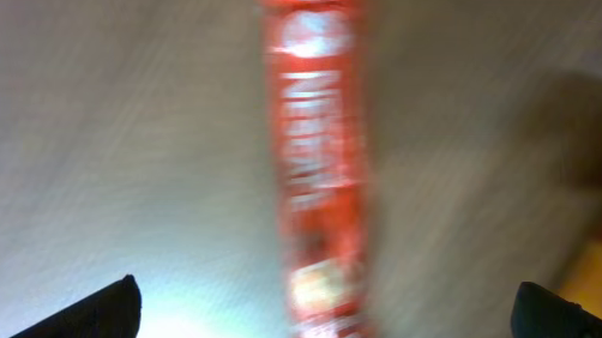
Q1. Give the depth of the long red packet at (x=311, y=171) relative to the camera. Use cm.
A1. Around 13.9 cm.

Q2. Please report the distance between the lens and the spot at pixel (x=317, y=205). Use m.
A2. Around 0.141 m.

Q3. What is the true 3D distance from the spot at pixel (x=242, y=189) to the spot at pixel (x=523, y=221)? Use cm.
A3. Around 10.0 cm.

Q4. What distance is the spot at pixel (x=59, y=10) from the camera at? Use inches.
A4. Around 6.0 in.

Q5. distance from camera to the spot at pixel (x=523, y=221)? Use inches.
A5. Around 5.1 in.

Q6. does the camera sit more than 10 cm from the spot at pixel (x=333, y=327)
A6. Yes.

